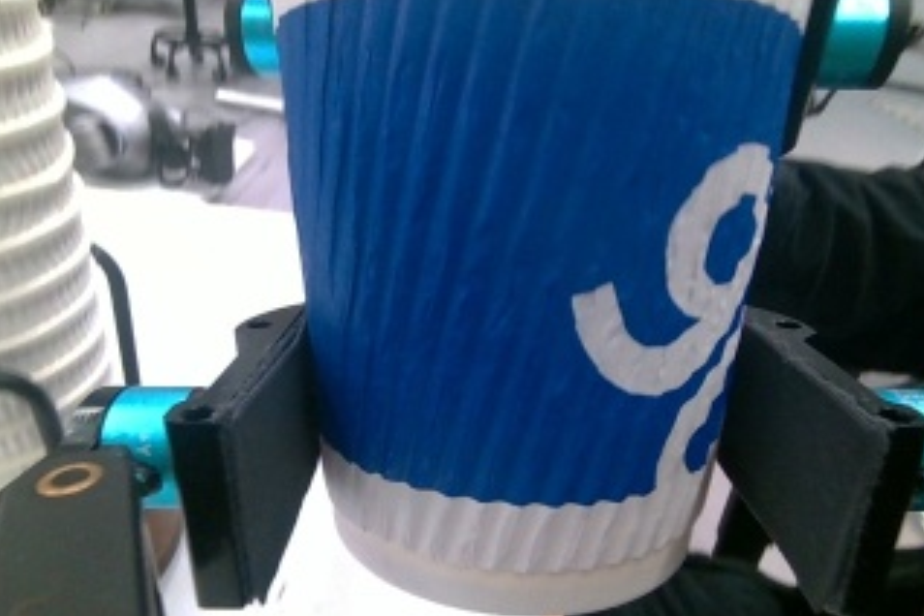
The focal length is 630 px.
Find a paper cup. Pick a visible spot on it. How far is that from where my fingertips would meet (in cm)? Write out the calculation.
Where the fingertips would meet: at (513, 381), depth ≈ 11.4 cm
Paper cup: at (539, 129), depth ≈ 6.0 cm
Forward = object depth - fingertip depth = 6.0 - 11.4 = -5.4 cm
Right of the fingertips ≈ -0.2 cm
Down from the fingertips ≈ -2.8 cm
Distance = sqrt(forward^2 + right^2 + down^2) = sqrt((-5.4)^2 + (-0.2)^2 + (-2.8)^2) = 6.1 cm
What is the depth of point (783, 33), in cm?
6.5
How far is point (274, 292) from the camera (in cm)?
45.4
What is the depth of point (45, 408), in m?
0.18
